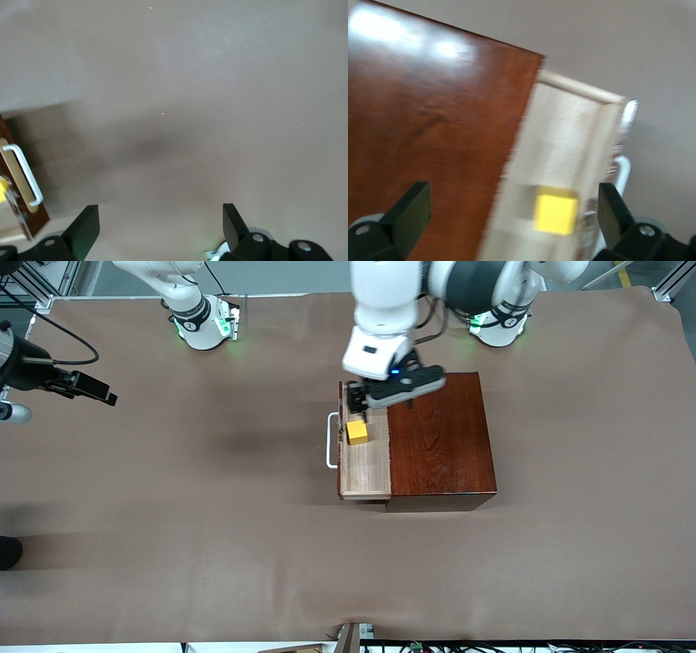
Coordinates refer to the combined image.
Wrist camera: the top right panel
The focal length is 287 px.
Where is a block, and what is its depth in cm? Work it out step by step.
Position in the image: (556, 213)
Edges: (534, 207), (576, 214)
Size in the image = √((576 − 534)² + (214 − 207)²) = 43 px
Actual size ≈ 5.9 cm
Distance from the camera = focal length × actual size ÷ size in the image = 287 × 5.9 ÷ 43 = 39.4 cm
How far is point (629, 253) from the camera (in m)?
0.089
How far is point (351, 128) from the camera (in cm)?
35.9
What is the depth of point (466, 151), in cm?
35.3
